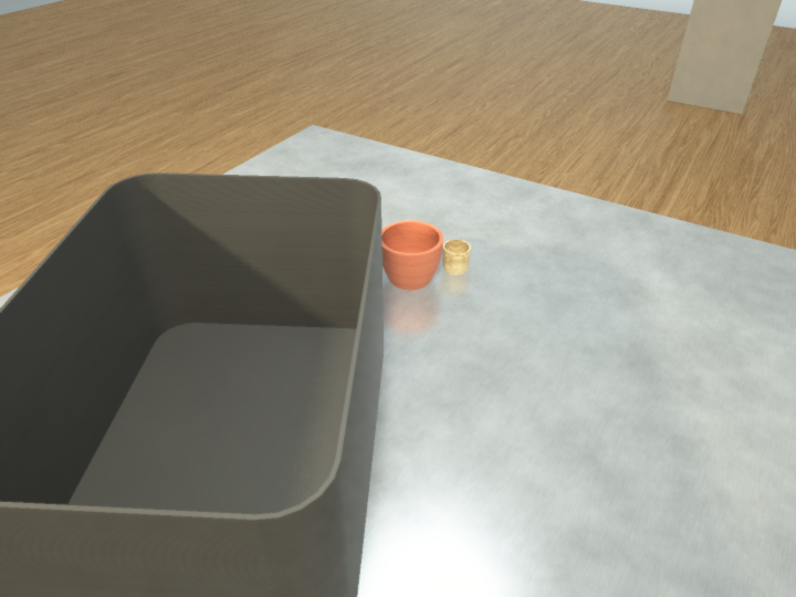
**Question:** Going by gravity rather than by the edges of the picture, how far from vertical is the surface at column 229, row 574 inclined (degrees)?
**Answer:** 0

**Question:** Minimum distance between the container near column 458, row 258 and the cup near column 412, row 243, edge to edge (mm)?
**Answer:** 8

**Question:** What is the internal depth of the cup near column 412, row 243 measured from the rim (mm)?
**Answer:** 50

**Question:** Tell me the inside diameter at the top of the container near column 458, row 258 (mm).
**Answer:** 30

